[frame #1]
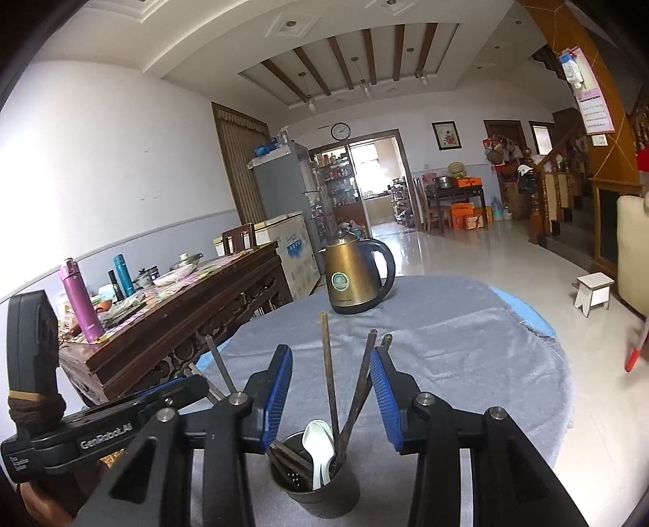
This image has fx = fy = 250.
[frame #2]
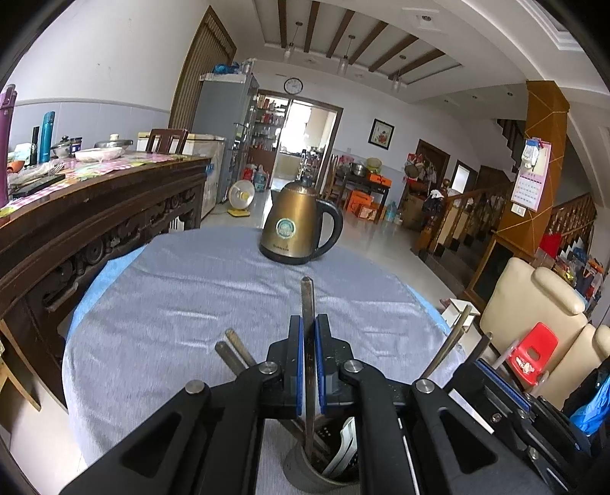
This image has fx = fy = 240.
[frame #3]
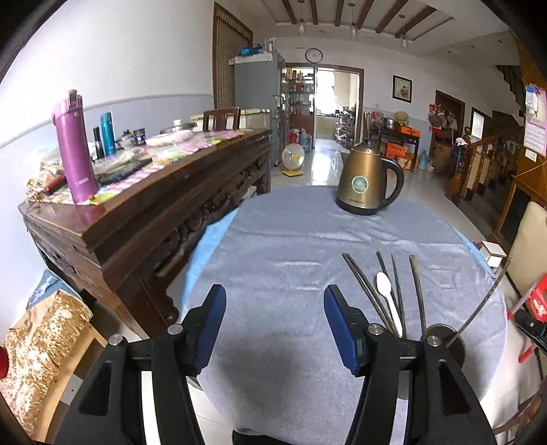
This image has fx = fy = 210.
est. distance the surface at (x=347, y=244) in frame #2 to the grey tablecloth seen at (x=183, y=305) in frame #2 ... 2514 mm
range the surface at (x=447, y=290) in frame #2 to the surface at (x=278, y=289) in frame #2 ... 2500 mm
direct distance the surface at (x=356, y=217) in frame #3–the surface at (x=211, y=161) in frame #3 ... 446 mm
